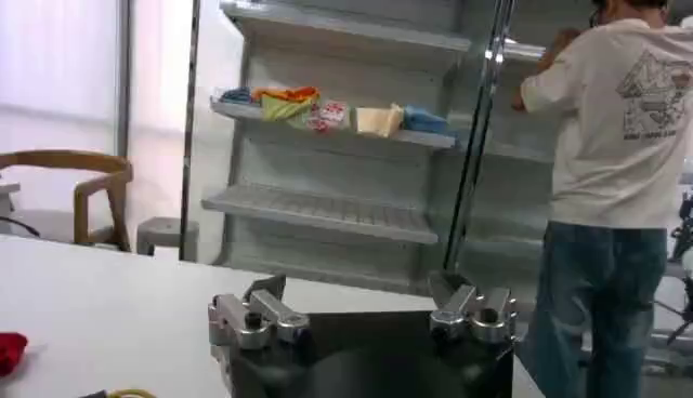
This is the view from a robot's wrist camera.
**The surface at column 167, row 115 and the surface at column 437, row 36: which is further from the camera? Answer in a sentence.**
Of the surface at column 167, row 115 and the surface at column 437, row 36, the one with the larger depth is the surface at column 167, row 115.

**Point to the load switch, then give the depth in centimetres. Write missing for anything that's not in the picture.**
missing

